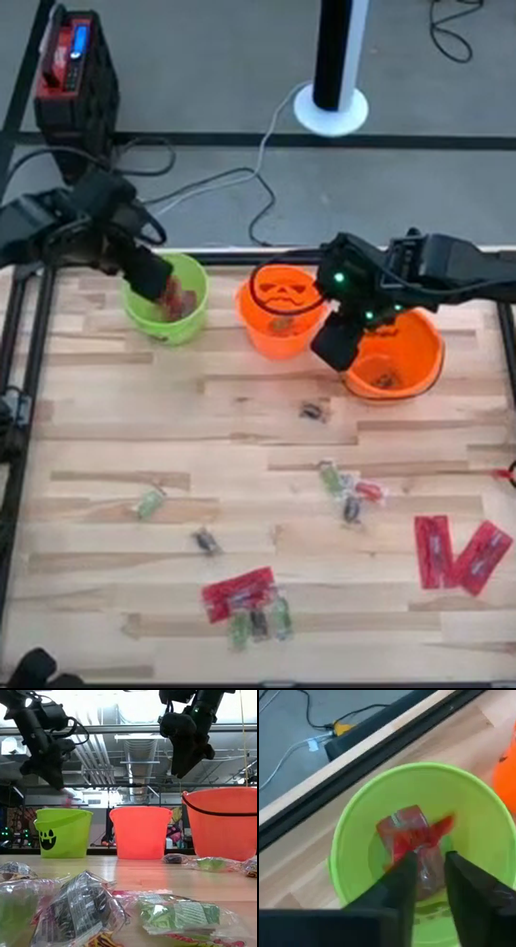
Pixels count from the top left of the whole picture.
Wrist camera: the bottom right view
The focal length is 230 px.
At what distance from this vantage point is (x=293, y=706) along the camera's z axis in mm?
1287

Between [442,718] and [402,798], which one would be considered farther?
[442,718]

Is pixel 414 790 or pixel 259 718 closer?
pixel 414 790

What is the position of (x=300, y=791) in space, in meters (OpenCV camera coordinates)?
(-0.103, -0.032, 0.289)

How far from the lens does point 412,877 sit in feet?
0.27

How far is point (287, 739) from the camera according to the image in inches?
49.19

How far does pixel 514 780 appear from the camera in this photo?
0.25m

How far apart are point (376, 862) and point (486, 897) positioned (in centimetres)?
17.7

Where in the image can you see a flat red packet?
(411, 836)

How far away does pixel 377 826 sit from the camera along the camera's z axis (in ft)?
0.73

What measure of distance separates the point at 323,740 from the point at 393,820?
1152 millimetres

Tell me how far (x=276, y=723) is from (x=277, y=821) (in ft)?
3.89

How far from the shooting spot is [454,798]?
0.21 m

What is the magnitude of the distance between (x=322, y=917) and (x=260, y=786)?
1.33 m

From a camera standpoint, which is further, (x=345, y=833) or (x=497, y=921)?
(x=345, y=833)

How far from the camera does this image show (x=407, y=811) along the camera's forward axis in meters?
0.22

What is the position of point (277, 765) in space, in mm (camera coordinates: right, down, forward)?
(-548, -268, 1222)

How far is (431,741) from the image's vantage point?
1.031ft
